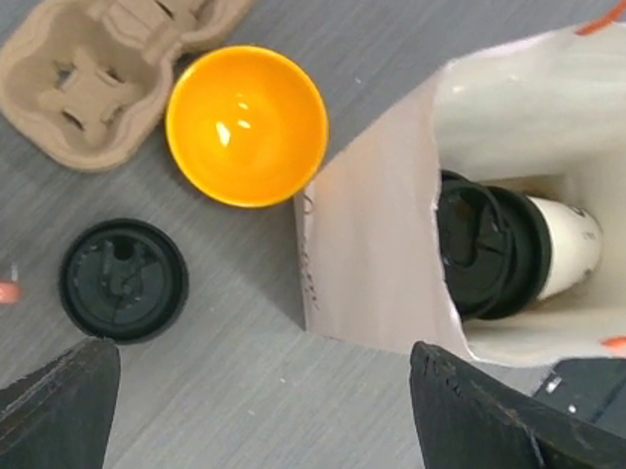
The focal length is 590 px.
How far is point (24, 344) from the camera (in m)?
0.433
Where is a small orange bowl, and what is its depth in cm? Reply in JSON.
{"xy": [246, 110], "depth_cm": 43.6}
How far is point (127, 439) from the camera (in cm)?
44.4
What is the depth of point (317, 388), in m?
0.472
